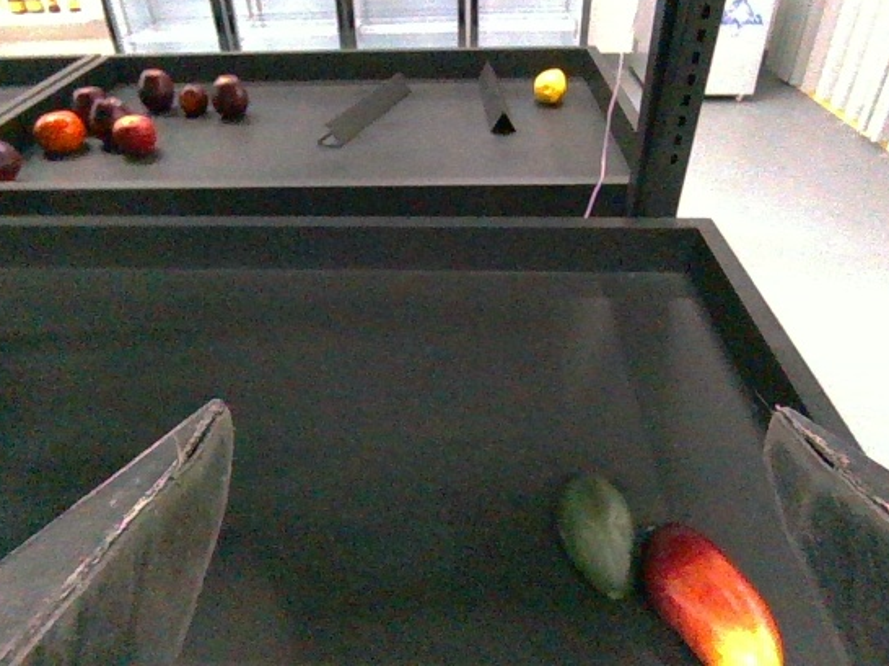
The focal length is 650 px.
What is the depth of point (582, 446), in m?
0.61
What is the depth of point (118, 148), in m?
1.21
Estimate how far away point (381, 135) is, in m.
1.26
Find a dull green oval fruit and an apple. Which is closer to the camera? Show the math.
Dull green oval fruit: pixel (599, 531), depth ≈ 48.1 cm
Apple: pixel (709, 598), depth ≈ 42.9 cm
Compare the depths: 42.9 < 48.1
Closer: apple
